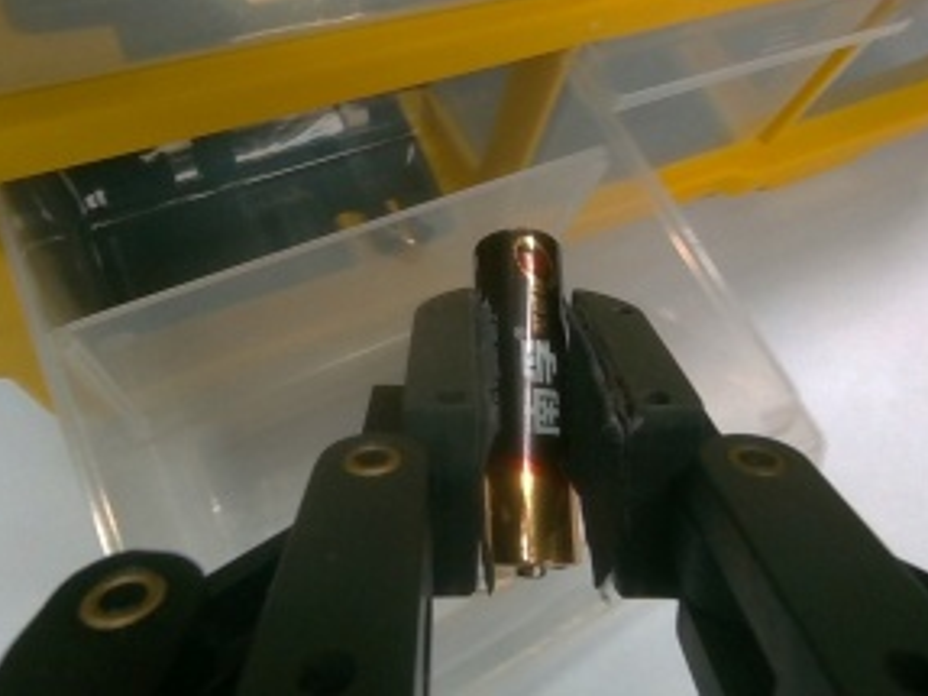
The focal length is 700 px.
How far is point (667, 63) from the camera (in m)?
0.170
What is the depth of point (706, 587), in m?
0.069
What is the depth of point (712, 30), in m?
0.171
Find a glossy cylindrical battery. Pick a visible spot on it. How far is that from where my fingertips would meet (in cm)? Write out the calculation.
Where the fingertips would meet: at (515, 354), depth: about 11.4 cm
Glossy cylindrical battery: at (528, 496), depth: about 8.6 cm
Forward = object depth - fingertip depth = 8.6 - 11.4 = -2.8 cm
Right of the fingertips: about -0.1 cm
Down from the fingertips: about 1.6 cm
Distance = sqrt(forward^2 + right^2 + down^2) = sqrt((-2.8)^2 + (-0.1)^2 + 1.6^2) = 3.2 cm
